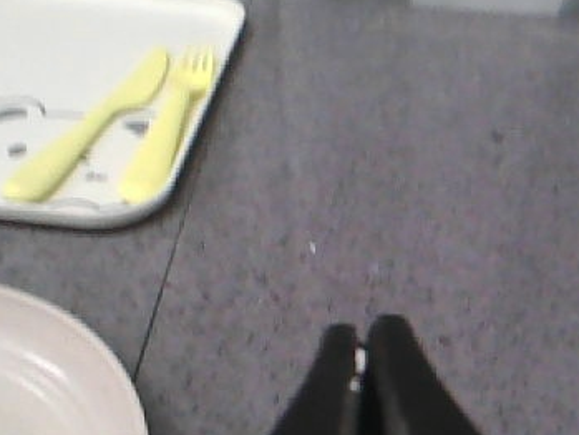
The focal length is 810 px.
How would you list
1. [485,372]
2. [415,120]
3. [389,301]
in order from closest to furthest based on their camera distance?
[485,372] → [389,301] → [415,120]

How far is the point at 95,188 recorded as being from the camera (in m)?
0.418

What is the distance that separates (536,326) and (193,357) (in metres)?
0.150

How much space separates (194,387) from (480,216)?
0.176 meters

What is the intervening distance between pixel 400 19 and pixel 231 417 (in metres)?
0.379

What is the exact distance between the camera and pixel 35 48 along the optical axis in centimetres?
53.0

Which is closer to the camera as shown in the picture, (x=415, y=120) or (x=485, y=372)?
(x=485, y=372)

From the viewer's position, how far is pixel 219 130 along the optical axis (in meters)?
0.470

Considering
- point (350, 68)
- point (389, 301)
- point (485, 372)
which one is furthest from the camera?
point (350, 68)

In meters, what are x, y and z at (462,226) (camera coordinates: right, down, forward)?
(0.088, 0.005, 0.414)

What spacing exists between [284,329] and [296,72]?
0.226 metres

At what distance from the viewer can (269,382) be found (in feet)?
1.093

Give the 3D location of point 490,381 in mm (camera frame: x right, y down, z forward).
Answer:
(82, 67, 336)

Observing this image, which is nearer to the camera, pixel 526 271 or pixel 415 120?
pixel 526 271

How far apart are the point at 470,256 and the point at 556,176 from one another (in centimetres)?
9.4

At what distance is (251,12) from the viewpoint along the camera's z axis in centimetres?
59.8

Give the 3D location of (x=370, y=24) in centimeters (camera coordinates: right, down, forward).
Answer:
(6.0, -14.3, 59.5)

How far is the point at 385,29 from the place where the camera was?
1.940 feet

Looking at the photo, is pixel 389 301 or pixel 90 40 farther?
pixel 90 40

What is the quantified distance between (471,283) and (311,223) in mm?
85

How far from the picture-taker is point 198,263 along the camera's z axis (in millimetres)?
384

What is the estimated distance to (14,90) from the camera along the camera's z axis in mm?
488

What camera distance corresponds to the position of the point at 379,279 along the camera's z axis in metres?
0.380
